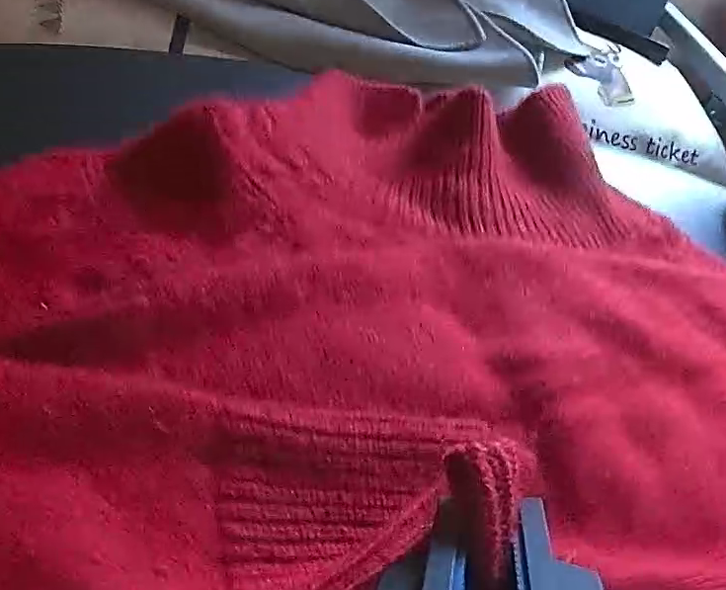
Operator: Is the spot at pixel (117, 9) nearer to the camera than the spot at pixel (104, 458), or the other way round? Return JSON.
Robot: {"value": "spot at pixel (104, 458)"}
Operator: I'd like the distance from the camera to the spot at pixel (113, 194). In meters, please. Return JSON.
Robot: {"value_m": 0.197}
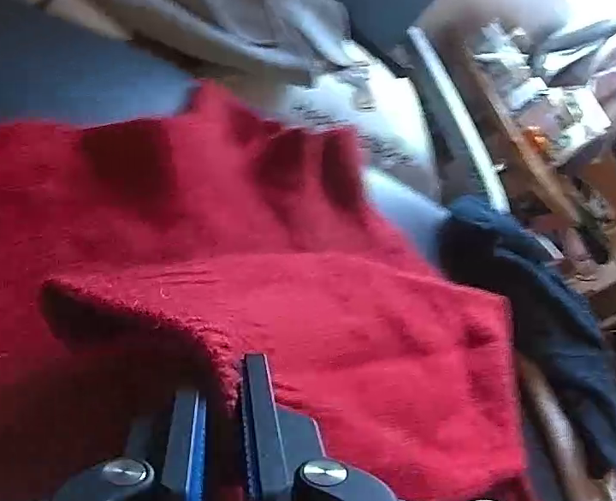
Operator: Is the spot at pixel (299, 361) nearer to the camera than the spot at pixel (538, 75), or the other way round? Return JSON.
Robot: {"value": "spot at pixel (299, 361)"}
Operator: I'd like the distance from the camera to the spot at pixel (595, 20). In meters, please. Return JSON.
Robot: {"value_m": 1.466}
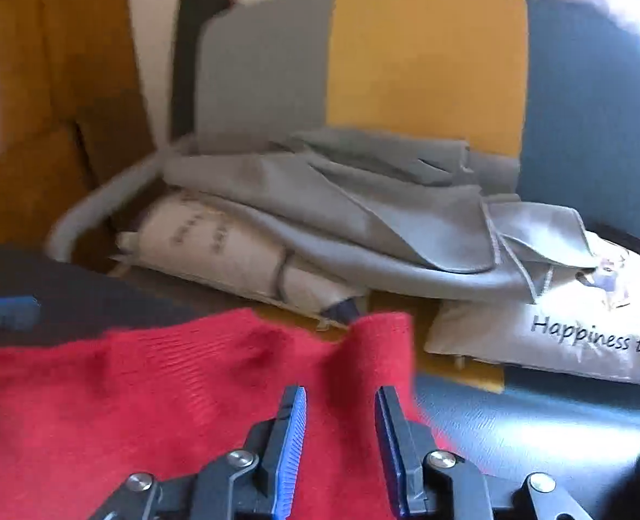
Operator: Is the spot at pixel (290, 444) nearer to the camera than the spot at pixel (493, 423), or the other way round? Return JSON.
Robot: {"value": "spot at pixel (290, 444)"}
Operator: I'd like the distance from the camera to the spot at pixel (560, 319). In meters, please. Return JSON.
Robot: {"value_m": 0.336}
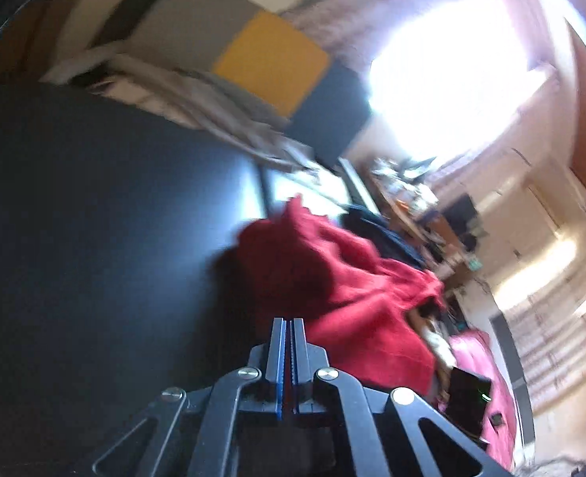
Operator: Is the spot at pixel (146, 278) nearer to the camera than the spot at pixel (319, 60), or the other way round? Return JSON.
Robot: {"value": "spot at pixel (146, 278)"}
Operator: I'd like the distance from the camera to the spot at pixel (272, 199). In meters, please. Return JSON.
Robot: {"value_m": 0.430}
